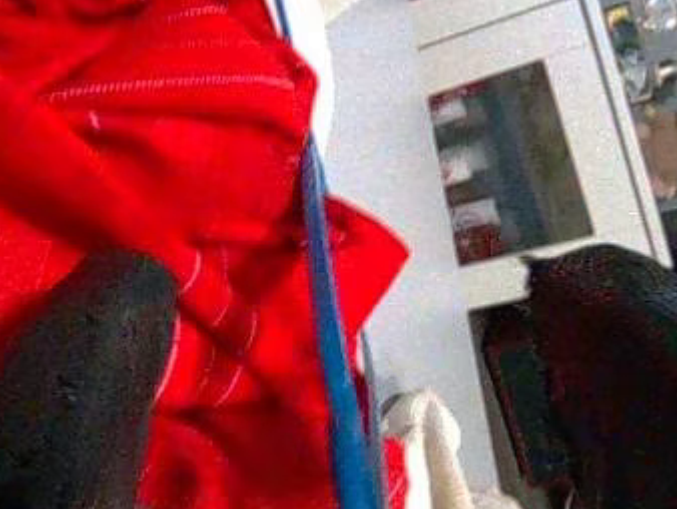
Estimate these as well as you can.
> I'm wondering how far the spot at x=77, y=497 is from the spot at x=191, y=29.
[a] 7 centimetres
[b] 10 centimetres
[b]
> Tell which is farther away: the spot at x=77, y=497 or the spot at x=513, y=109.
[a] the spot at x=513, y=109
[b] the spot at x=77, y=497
[a]
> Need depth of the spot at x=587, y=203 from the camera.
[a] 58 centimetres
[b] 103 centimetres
[b]
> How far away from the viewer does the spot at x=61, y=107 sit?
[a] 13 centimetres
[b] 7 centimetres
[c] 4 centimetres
[a]
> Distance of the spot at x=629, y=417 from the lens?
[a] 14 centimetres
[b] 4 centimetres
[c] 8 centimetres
[c]
